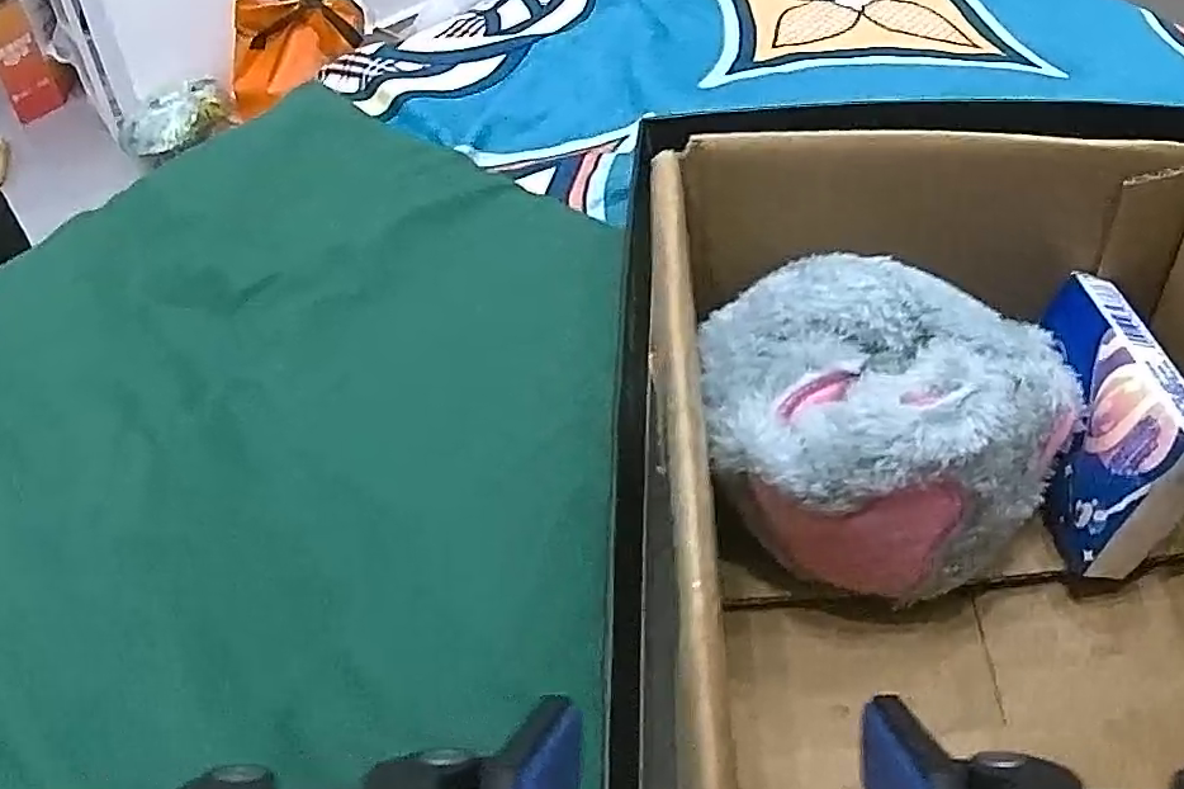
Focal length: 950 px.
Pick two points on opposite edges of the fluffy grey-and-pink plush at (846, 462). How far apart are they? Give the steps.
True size ~ 8.4 cm
Edge pixels: (791, 574), (939, 277)
Size in pixels = sqrt((939 - 791)**2 + (574 - 277)**2) = 332 px
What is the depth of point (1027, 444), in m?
0.215
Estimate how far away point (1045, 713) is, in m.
0.233
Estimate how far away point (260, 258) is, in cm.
38.7
